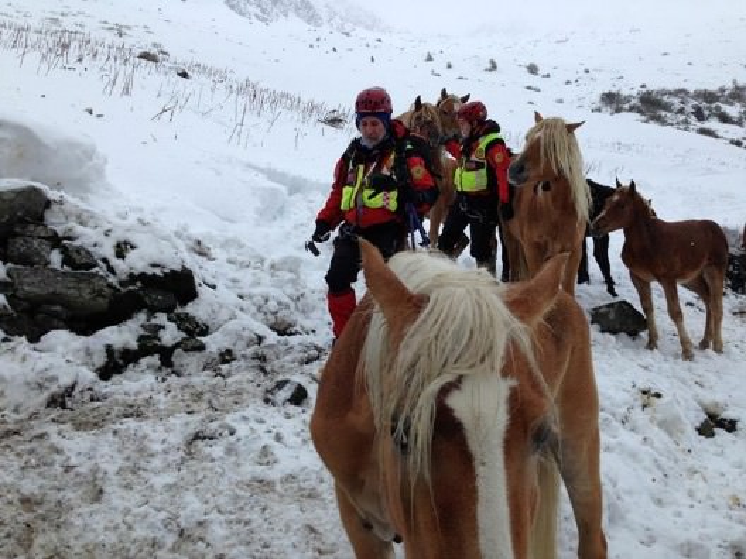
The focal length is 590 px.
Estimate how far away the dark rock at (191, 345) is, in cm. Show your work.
Opposite edges: (177, 345), (205, 344)
Physical size ≈ 23.5 cm
Apparent size = √((205 - 177)² + (345 - 344)²) = 28 px
Distance = focal length · physical size / apparent size = 590 · 23.5 / 28 = 495.2 cm
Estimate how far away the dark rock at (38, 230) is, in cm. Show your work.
Opposite edges: (14, 228), (58, 234)
Physical size ≈ 36.9 cm
Apparent size = √((58 - 14)² + (234 - 228)²) = 44 px
Distance = focal length · physical size / apparent size = 590 · 36.9 / 44 = 494.8 cm
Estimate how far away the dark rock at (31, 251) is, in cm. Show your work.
Opposite edges: (5, 248), (51, 254)
Physical size ≈ 37.3 cm
Apparent size = √((51 - 5)² + (254 - 248)²) = 46 px
Distance = focal length · physical size / apparent size = 590 · 37.3 / 46 = 478.4 cm
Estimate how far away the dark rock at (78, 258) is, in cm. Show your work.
Opposite edges: (60, 252), (98, 264)
Physical size ≈ 32.9 cm
Apparent size = √((98 - 60)² + (264 - 252)²) = 40 px
Distance = focal length · physical size / apparent size = 590 · 32.9 / 40 = 485.3 cm
